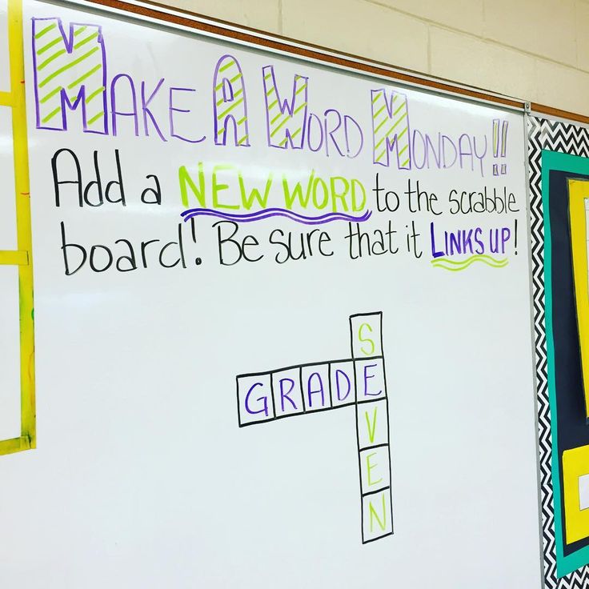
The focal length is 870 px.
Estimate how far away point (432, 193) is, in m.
1.962
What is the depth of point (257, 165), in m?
1.711
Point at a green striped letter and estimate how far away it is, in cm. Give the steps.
Position in the image: (69, 74)
Edges: (59, 18), (85, 131)
Apparent size = √((85 − 59)² + (131 − 18)²) = 116 px
Actual size ≈ 20.3 cm
Depth = focal length × actual size / apparent size = 870 × 20.3 / 116 = 152.2 cm
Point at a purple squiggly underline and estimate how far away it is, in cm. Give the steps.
Position in the image: (276, 213)
Edges: (182, 213), (369, 218)
Apparent size = √((369 − 182)² + (218 − 213)²) = 187 px
Actual size ≈ 37.2 cm
Depth = focal length × actual size / apparent size = 870 × 37.2 / 187 = 173.1 cm
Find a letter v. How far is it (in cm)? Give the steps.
Position in the image: (374, 424)
Edges: (371, 443), (375, 406)
Apparent size = √((375 − 371)² + (443 − 406)²) = 37 px
Actual size ≈ 7.8 cm
Depth = focal length × actual size / apparent size = 870 × 7.8 / 37 = 183.4 cm
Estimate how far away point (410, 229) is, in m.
1.922
